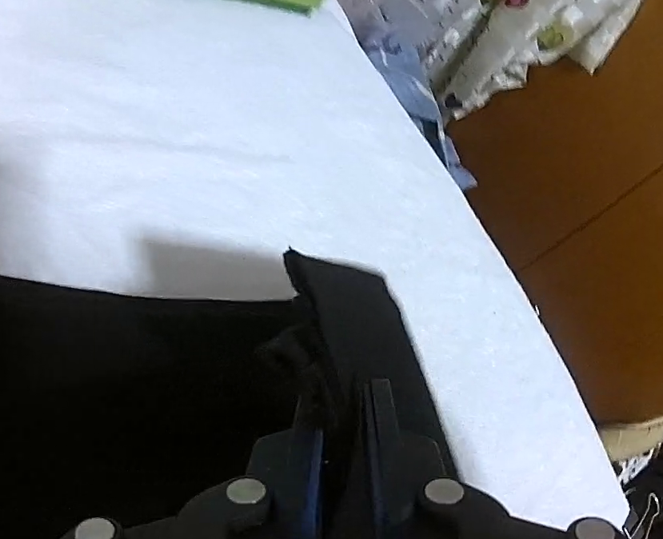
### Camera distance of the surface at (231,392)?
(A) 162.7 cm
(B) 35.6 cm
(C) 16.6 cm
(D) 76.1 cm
(C) 16.6 cm

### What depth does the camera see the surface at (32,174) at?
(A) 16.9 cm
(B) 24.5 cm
(A) 16.9 cm

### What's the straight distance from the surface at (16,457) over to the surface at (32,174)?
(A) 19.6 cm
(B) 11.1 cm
(B) 11.1 cm

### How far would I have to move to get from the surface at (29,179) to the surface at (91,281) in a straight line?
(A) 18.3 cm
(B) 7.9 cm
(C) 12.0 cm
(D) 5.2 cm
(D) 5.2 cm

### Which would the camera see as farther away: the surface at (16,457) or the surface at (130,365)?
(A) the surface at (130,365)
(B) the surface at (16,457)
(A) the surface at (130,365)

